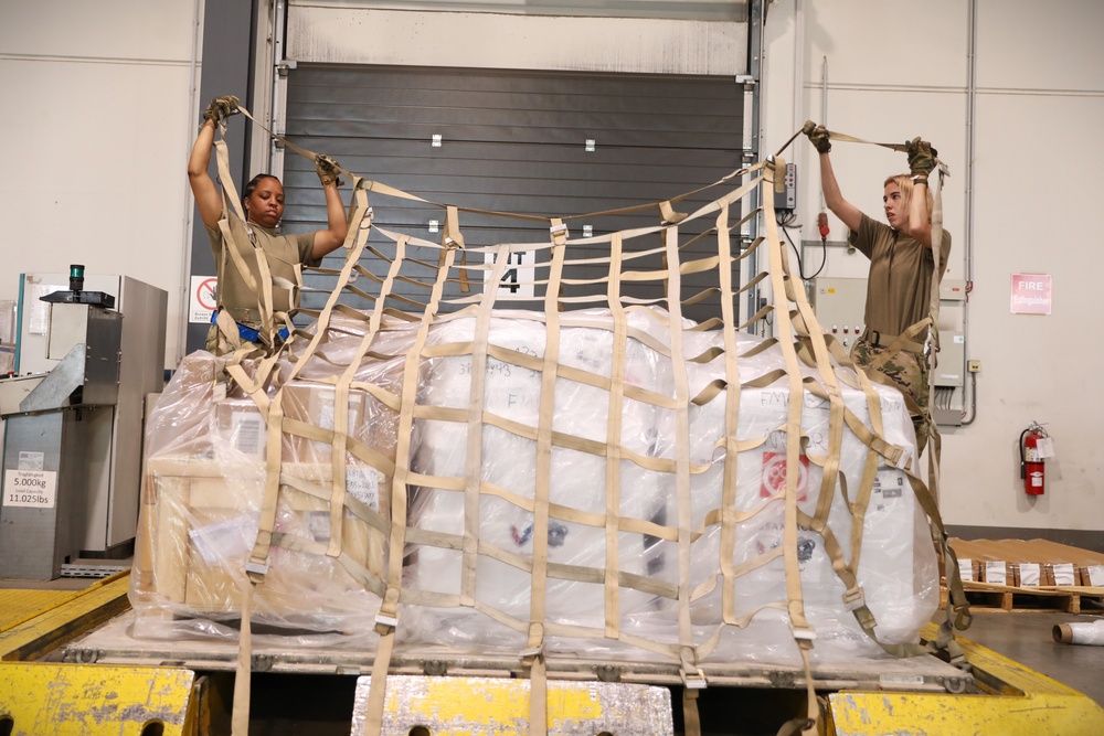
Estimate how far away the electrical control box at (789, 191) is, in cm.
607.0
